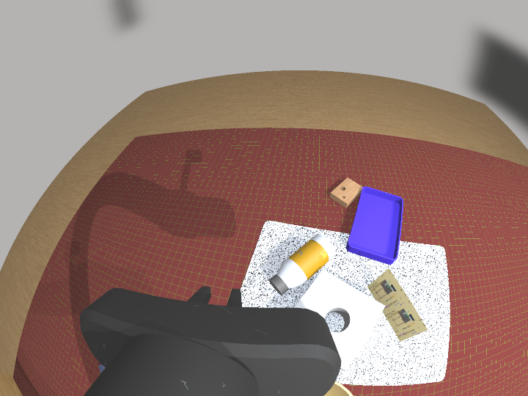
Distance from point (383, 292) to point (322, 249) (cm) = 12
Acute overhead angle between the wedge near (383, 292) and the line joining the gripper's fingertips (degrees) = 67
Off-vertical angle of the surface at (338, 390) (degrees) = 29
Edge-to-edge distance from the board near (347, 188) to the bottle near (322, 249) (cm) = 10
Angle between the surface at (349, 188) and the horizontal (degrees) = 1
